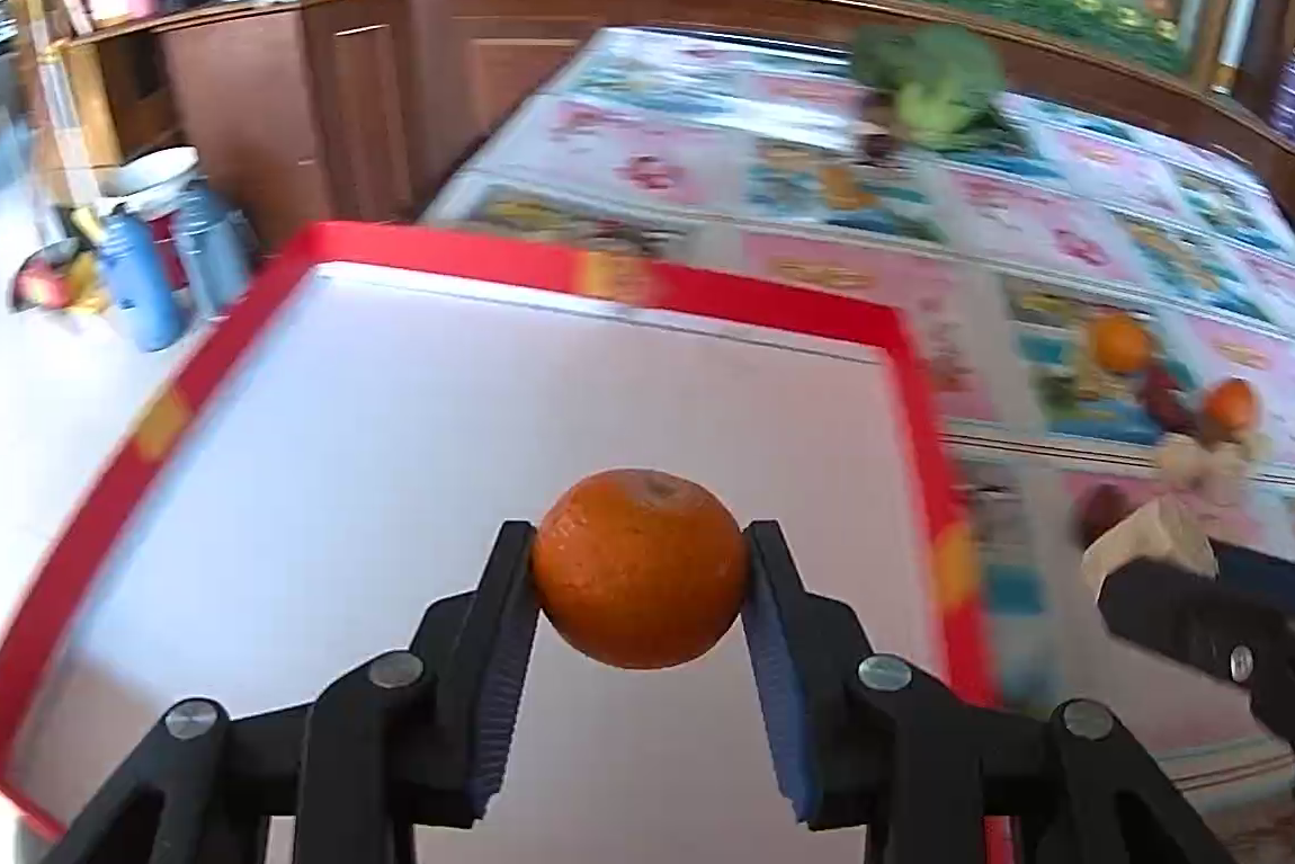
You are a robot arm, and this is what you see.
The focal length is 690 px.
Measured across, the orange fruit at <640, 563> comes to 3.1 cm.
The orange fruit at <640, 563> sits 9.2 cm from the camera.
